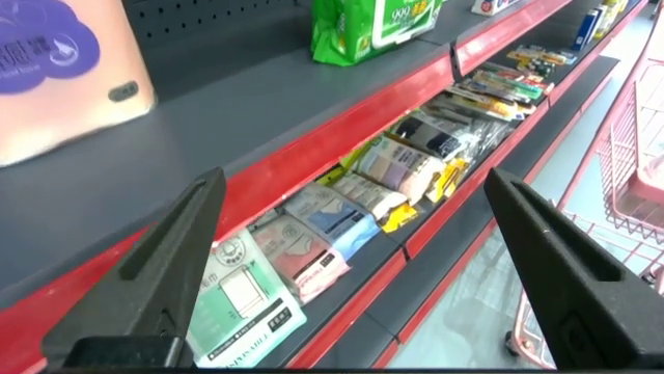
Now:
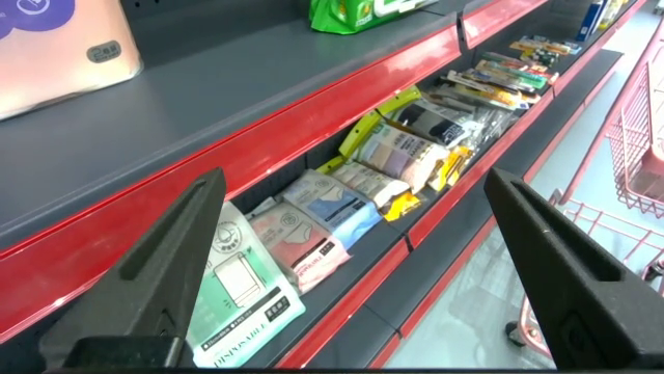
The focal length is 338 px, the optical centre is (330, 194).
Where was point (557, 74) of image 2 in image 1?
[553, 84]
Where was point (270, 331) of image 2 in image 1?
[272, 341]
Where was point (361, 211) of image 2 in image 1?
[360, 223]
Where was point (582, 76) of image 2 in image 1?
[578, 85]
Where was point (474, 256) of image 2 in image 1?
[469, 265]
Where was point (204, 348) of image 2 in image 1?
[210, 358]
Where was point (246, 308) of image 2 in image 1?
[250, 318]
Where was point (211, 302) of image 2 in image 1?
[216, 314]
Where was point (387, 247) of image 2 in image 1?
[385, 258]
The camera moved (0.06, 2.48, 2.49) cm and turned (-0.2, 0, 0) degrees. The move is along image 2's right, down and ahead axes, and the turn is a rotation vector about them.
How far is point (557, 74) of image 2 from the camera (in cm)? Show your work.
In image 1: (553, 84)
Lens distortion: small
Without the rotation = (553, 84) rotated by (0.2, 0, 0) degrees = (553, 83)
Parallax in y = 83 − 74 = 9 px, too small to triangulate
Depth by eye ≈ 116.3 cm
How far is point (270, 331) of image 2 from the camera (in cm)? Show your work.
In image 1: (272, 341)
Lens distortion: small
Without the rotation = (272, 341) rotated by (0.2, 0, 0) degrees = (272, 340)
Parallax in y = 340 − 331 = 9 px, too small to triangulate
Depth by eye ≈ 53.7 cm
